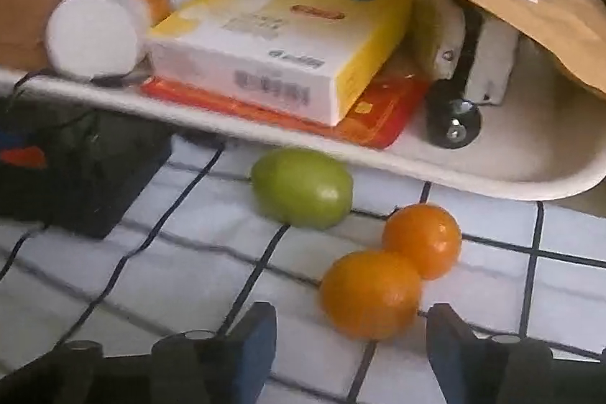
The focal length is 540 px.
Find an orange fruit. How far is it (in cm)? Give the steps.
Location: (372, 292)
Edges: (319, 295), (420, 295)
Apparent size = 420 − 319 = 101 px
Real size ≈ 3.1 cm
Depth = focal length × real size / apparent size = 540 × 3.1 / 101 = 16.6 cm
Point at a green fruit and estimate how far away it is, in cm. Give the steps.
Location: (300, 185)
Edges: (252, 182), (352, 193)
Apparent size = √((352 − 252)² + (193 − 182)²) = 101 px
Real size ≈ 3.8 cm
Depth = focal length × real size / apparent size = 540 × 3.8 / 101 = 20.3 cm
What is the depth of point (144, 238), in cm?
19.3
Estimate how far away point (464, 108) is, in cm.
23.6
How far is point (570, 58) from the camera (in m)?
0.189
